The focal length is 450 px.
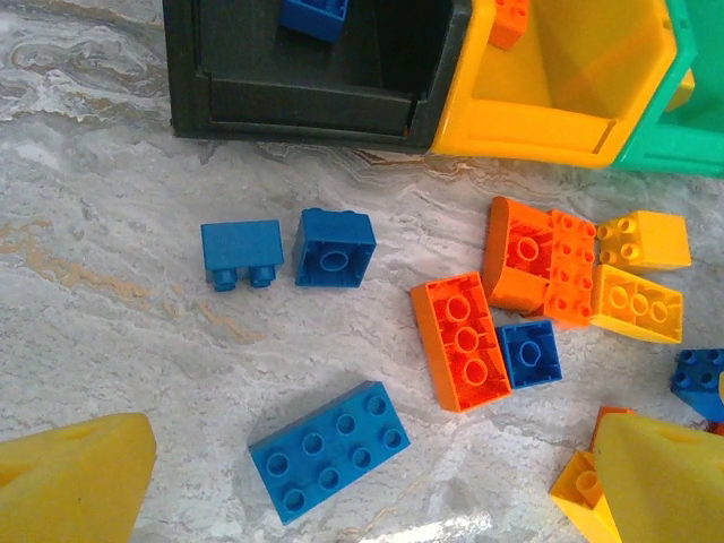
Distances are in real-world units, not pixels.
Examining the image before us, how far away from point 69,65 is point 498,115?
0.205 m

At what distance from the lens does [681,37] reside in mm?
227

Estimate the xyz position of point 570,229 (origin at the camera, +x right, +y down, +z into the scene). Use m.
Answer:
(0.116, -0.025, 0.252)

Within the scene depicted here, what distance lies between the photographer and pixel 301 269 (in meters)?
0.201

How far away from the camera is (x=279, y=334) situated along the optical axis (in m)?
0.211

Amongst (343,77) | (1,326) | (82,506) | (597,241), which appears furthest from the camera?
(597,241)

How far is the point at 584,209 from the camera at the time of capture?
0.290m

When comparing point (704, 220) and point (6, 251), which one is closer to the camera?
point (6, 251)

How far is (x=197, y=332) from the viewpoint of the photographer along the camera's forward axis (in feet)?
0.652

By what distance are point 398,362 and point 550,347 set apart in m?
0.081

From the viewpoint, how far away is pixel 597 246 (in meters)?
0.287

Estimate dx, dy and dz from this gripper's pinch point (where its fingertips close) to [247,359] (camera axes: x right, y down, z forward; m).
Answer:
(-0.057, 0.005, 0.111)

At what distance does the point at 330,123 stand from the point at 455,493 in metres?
0.192

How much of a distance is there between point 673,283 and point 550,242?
0.418 feet

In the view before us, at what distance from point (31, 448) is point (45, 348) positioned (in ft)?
0.423

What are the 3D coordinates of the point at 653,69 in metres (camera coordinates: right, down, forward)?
(0.149, -0.106, 0.229)

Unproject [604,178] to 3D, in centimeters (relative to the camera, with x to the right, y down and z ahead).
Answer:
(16.3, -6.5, 30.2)

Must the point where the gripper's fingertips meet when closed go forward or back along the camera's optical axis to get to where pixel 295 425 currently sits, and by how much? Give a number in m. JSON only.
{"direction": "forward", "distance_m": 0.098}

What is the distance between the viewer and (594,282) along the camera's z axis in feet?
0.840

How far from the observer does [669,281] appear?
0.303 metres

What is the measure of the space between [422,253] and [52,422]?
0.184m

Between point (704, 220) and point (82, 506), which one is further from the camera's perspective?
point (704, 220)

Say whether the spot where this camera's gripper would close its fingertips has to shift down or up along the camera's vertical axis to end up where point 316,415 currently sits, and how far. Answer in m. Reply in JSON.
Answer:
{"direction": "down", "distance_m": 0.027}

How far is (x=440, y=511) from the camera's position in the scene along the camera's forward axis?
21.9 cm

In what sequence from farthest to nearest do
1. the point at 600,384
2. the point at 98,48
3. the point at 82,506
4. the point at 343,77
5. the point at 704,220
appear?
the point at 704,220 > the point at 600,384 > the point at 343,77 > the point at 98,48 > the point at 82,506

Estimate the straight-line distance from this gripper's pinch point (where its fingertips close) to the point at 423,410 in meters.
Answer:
0.141

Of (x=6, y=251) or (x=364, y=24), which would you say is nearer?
(x=6, y=251)
